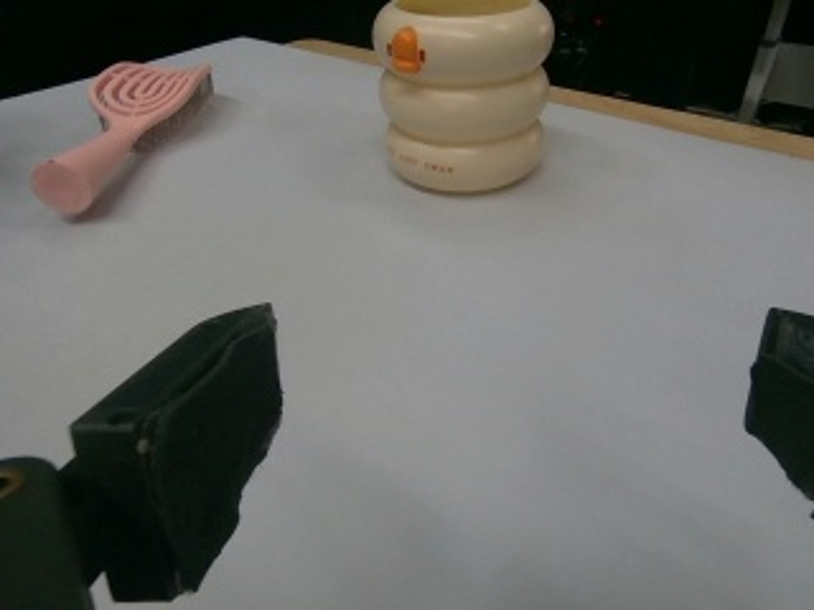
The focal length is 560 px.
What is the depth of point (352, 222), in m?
0.315
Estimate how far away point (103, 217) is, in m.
0.326
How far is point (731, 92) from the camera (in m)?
1.634
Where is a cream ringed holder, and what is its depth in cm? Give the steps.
Position in the image: (466, 95)
Endpoints: (380, 96), (545, 96)
Apparent size = 545 - 380 = 165 px
True size ≈ 9.5 cm
Depth = focal length × true size / apparent size = 560 × 9.5 / 165 = 32.2 cm
